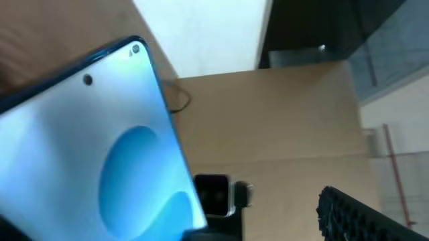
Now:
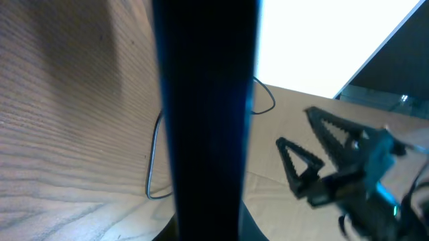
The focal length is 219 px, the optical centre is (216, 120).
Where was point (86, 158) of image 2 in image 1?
out of view
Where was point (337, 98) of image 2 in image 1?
[258, 68]
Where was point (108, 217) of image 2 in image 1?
out of view
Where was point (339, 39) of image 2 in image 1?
[231, 17]
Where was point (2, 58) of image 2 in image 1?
out of view
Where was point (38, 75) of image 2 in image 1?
out of view
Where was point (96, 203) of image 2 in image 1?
out of view
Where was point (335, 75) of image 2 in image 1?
[245, 49]
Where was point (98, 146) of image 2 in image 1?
out of view
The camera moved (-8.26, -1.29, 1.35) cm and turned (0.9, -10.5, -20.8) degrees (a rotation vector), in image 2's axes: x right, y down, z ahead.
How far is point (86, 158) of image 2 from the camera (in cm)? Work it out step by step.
Same point in image 1: out of view, so can't triangulate
Depth ≈ 19.9 cm
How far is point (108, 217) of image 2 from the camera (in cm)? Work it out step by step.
Same point in image 1: out of view, so can't triangulate
Depth ≈ 25.8 cm
